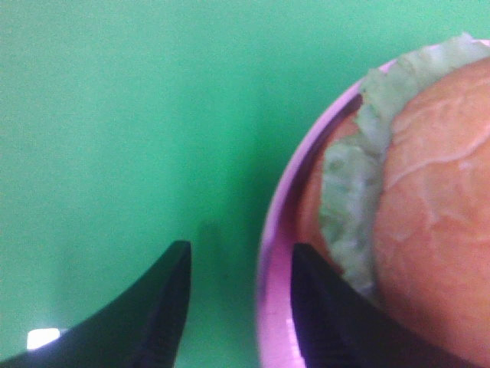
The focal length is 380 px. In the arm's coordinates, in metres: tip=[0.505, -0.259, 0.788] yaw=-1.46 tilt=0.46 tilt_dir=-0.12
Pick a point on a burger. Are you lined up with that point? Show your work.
Burger: at (428, 208)
Where the gripper would land: (238, 259)
Error right in the image ≈ 0.035 m
Error up in the image ≈ 0.020 m
Image right, in the arm's axes = (cos(yaw), sin(yaw)) = (cos(-1.46), sin(-1.46)) = (0.111, -0.994)
Image up, in the arm's axes = (-sin(yaw), cos(yaw)) = (0.994, 0.111)
Move = error right * image right + error up * image up = 0.035 * (0.111, -0.994) + 0.020 * (0.994, 0.111) = (0.024, -0.033) m
New position = tip + move = (0.505, -0.259) + (0.024, -0.033) = (0.529, -0.292) m
Distance to move = sqrt(0.024^2 + (-0.033)^2) = 0.041 m
Lined up (within 0.02 m)? 0.041 >= 0.02, so no
